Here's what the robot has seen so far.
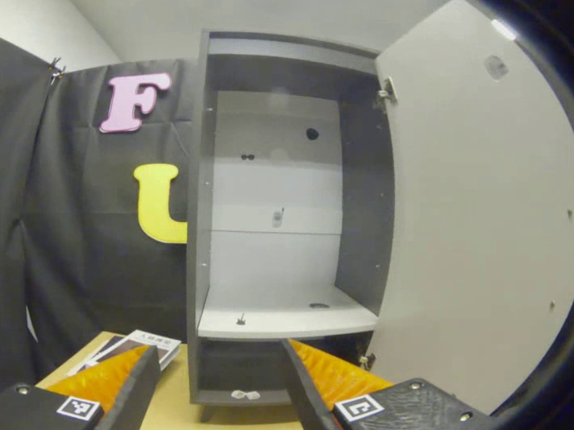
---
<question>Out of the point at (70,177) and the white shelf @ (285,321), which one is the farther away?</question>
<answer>The more distant is the point at (70,177).</answer>
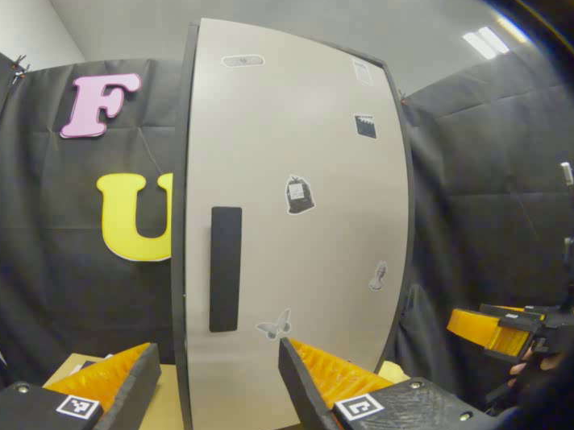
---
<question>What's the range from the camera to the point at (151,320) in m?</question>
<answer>It's about 0.74 meters away.</answer>
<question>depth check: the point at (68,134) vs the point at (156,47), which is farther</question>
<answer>My answer is the point at (156,47).</answer>
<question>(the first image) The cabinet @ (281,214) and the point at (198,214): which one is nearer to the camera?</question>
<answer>Pretty sure it's the point at (198,214).</answer>
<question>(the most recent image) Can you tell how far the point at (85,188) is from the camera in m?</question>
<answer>It's 0.69 meters away.</answer>
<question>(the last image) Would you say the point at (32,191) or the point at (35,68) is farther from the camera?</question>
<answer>The point at (35,68), I'd say.</answer>
